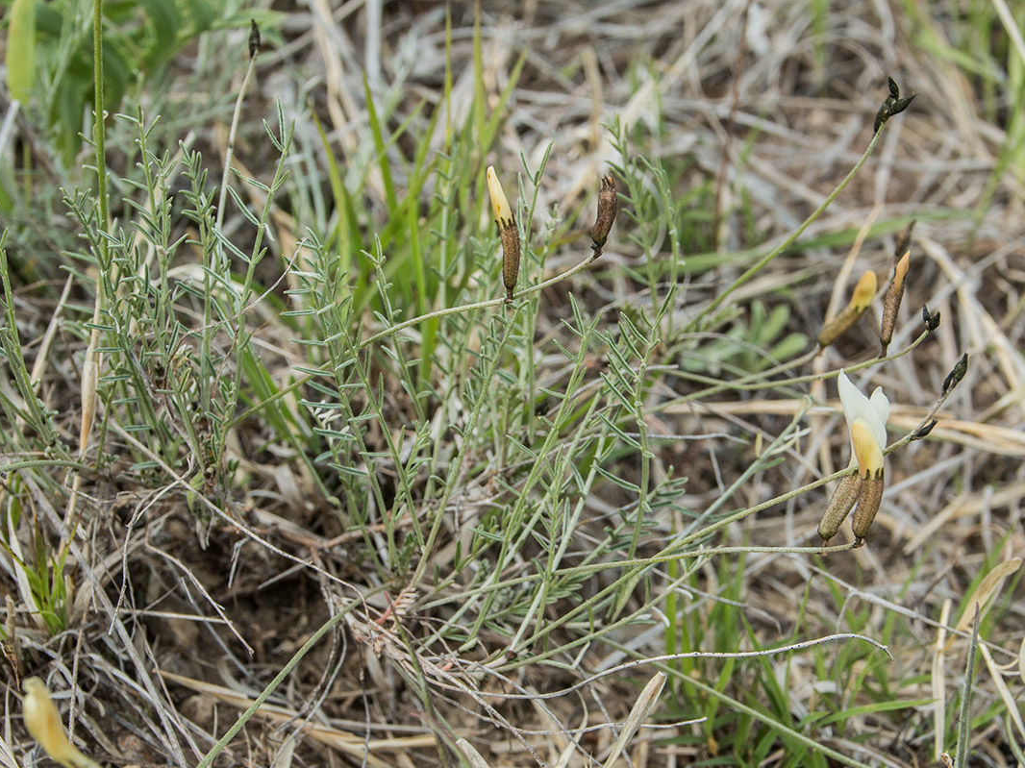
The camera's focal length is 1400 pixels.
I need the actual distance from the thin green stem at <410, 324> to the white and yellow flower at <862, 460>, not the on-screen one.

It's about 2.9 inches.

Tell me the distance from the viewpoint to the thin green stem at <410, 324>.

Roughly 9.0 inches.

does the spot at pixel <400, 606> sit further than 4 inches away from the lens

Yep

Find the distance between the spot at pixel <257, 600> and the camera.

11.4 inches or so.

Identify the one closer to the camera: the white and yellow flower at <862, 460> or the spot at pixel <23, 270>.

Should be the white and yellow flower at <862, 460>.

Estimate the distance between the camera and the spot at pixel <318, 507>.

The depth is 11.6 inches.

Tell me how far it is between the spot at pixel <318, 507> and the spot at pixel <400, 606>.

1.5 inches or so.

